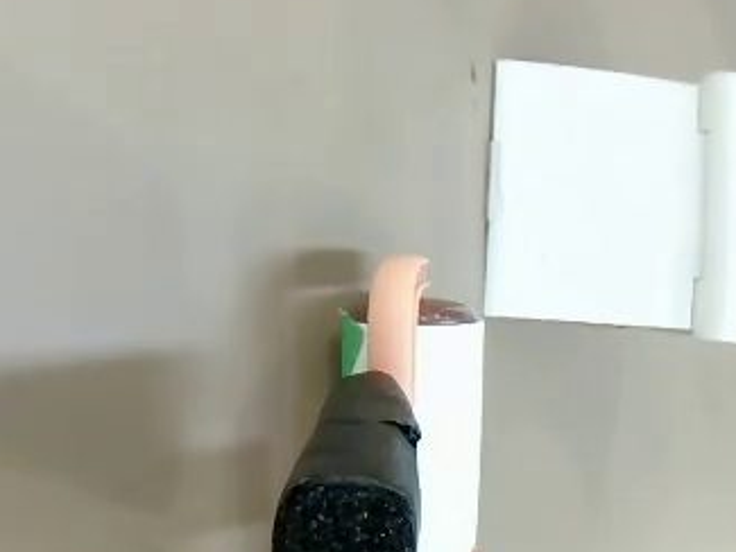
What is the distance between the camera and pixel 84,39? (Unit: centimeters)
19.6

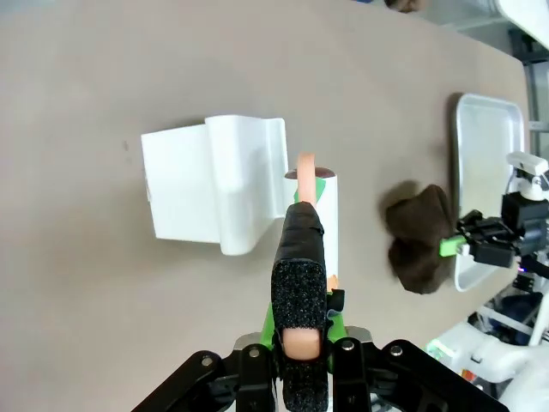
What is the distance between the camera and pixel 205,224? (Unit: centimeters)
26.2

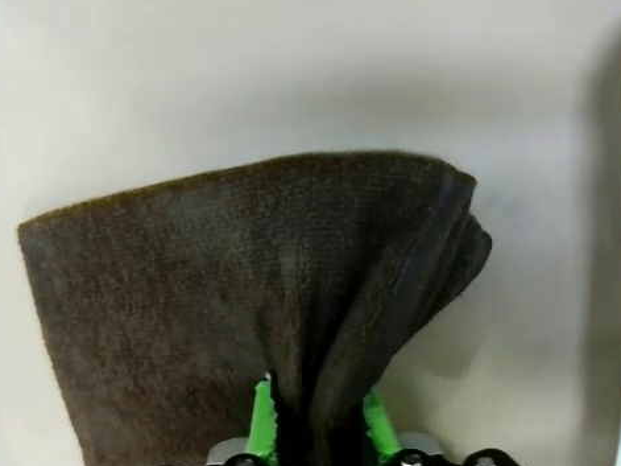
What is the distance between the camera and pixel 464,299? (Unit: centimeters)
14.3

